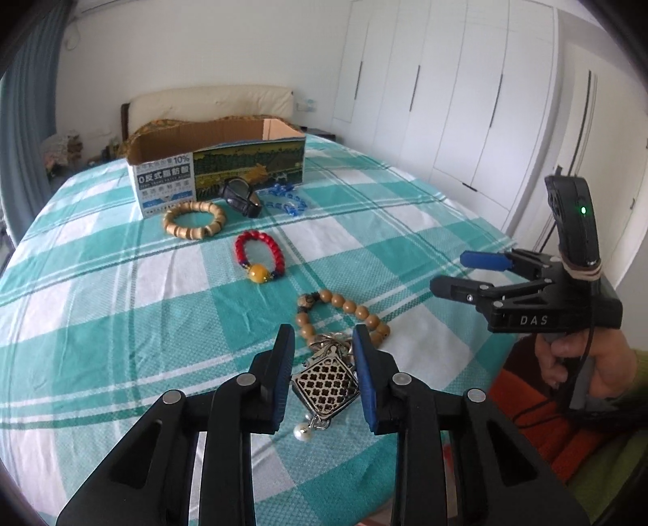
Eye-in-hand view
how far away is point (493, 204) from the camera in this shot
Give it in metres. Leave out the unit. 1.522
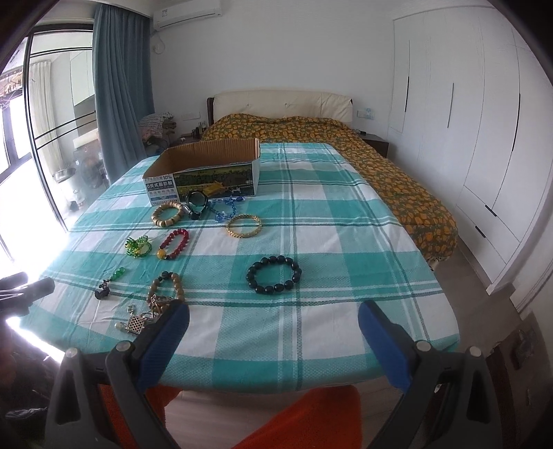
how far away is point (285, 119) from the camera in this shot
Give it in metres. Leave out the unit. 2.068
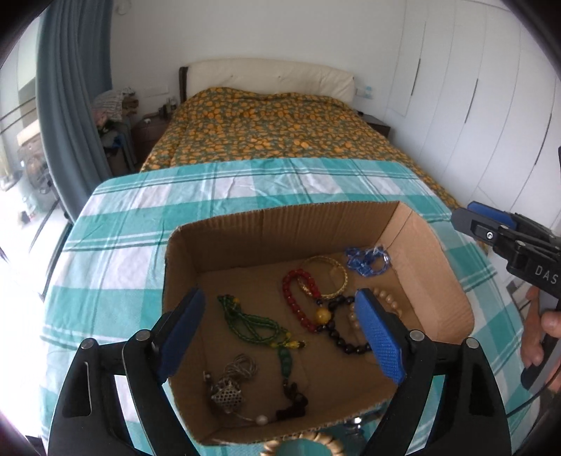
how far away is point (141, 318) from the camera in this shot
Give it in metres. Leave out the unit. 0.210
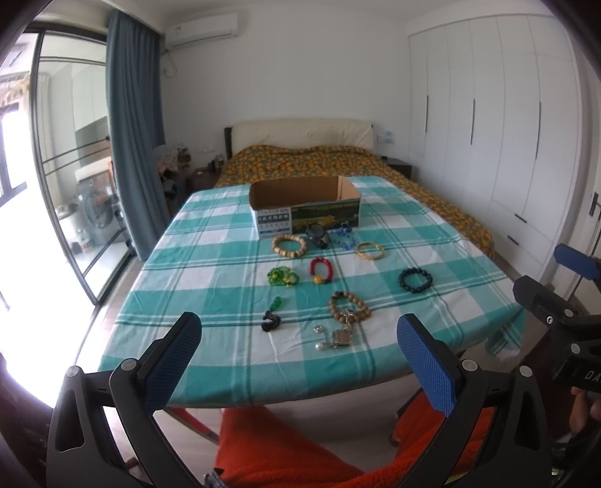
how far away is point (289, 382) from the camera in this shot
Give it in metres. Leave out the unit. 0.268
